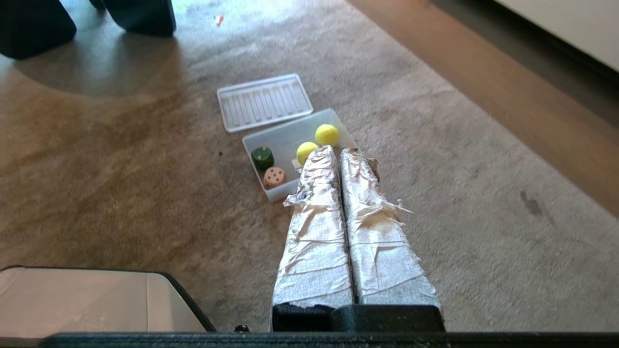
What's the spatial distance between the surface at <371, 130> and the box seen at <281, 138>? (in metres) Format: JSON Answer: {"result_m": 0.272}
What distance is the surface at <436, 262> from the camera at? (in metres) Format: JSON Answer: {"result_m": 0.725}
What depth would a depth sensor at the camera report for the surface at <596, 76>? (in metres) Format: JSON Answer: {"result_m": 1.095}
